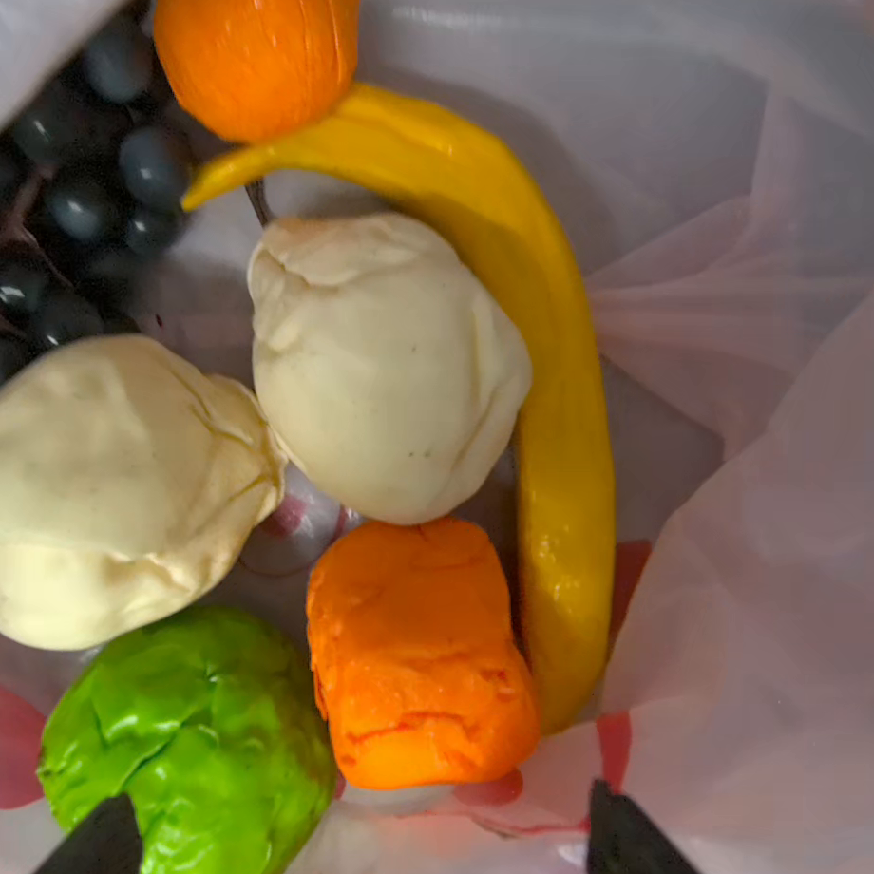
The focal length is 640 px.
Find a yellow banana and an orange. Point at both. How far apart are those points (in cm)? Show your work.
Yellow banana: at (396, 144), depth ≈ 16.9 cm
Orange: at (256, 10), depth ≈ 14.7 cm
Gap in the image plane ≈ 3.9 cm
Depth gap = 16.9 − 14.7 = 2.2 cm
Distance = √(gap in the image plane² + depth gap²) = √(3.9² + 2.2²) = 4.5 cm
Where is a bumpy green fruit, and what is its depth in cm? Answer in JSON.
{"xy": [187, 723], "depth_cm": 14.8}
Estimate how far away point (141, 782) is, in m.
0.145
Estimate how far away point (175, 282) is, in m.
0.199
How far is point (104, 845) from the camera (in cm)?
8.2
